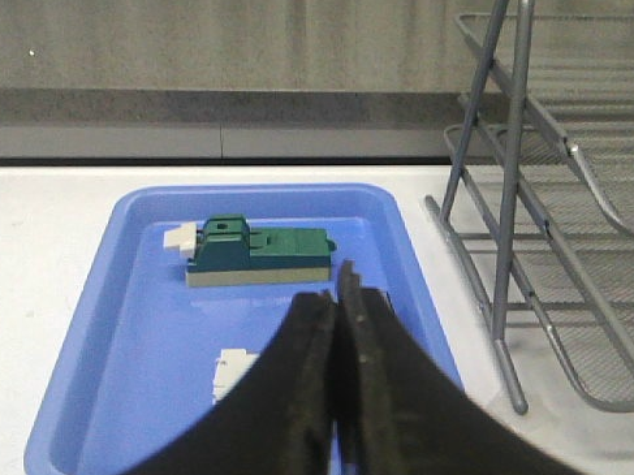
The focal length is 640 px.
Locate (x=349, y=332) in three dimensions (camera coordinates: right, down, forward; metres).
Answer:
(0.005, 0.015, 0.104)

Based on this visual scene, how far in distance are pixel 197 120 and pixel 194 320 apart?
0.272 m

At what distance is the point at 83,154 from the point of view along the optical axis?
28.28 inches

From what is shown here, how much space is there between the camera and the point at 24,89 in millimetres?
663

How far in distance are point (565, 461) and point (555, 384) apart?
64mm

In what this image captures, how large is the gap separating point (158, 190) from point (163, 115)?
11.9cm

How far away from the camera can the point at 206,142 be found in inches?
28.28

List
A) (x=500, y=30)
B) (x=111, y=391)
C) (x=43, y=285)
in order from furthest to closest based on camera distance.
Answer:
(x=43, y=285), (x=500, y=30), (x=111, y=391)

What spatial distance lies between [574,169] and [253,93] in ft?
1.322

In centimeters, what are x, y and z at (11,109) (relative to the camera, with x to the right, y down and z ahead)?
(-32.1, -13.4, 67.6)

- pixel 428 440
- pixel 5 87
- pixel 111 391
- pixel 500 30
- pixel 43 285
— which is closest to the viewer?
pixel 428 440

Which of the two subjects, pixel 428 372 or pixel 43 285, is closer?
pixel 428 372

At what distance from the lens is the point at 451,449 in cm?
7.0

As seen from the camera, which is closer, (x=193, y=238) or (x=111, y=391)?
(x=111, y=391)

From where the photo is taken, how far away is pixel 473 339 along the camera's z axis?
505 mm

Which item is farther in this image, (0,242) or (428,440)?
(0,242)

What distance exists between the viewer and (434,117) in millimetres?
710

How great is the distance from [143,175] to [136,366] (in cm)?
29.0

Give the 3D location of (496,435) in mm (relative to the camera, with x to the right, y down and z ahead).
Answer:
(20, 22, 73)

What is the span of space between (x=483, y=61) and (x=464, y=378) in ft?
0.790

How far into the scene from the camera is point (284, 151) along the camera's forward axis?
73.2 centimetres

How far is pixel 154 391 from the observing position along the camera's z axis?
452mm

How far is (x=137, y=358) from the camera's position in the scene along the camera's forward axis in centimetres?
47.6
